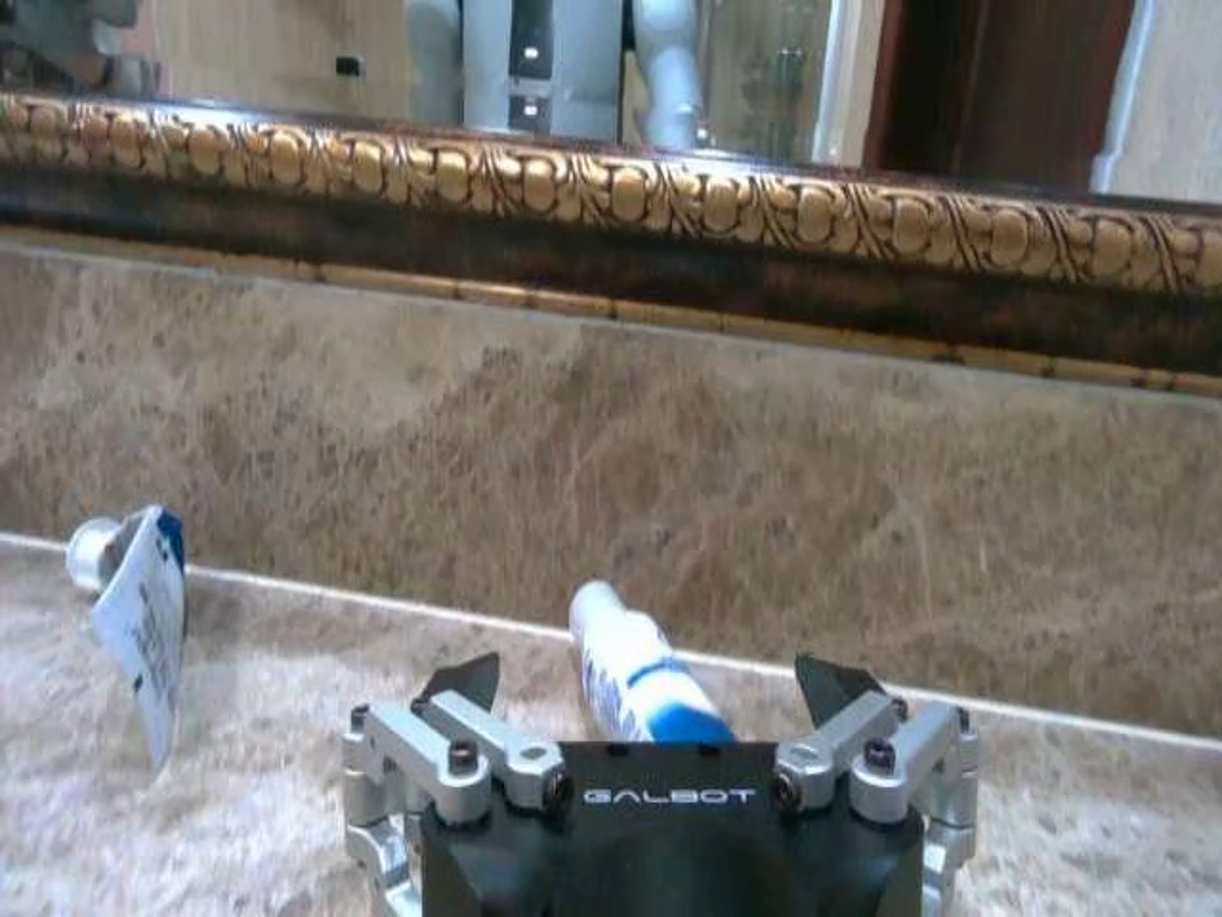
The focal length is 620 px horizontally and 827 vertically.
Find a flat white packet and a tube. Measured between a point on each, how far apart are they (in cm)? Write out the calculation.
Flat white packet: at (138, 608), depth: about 23.3 cm
Tube: at (627, 667), depth: about 24.4 cm
Difference in the image plane: about 18.6 cm
Depth difference = 24.4 - 23.3 = 1.1 cm
Total distance = sqrt(difference in the image plane^2 + depth difference^2) = sqrt(18.6^2 + 1.1^2) = 18.6 cm
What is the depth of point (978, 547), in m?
0.286
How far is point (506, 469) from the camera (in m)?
0.309
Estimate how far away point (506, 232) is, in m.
0.281
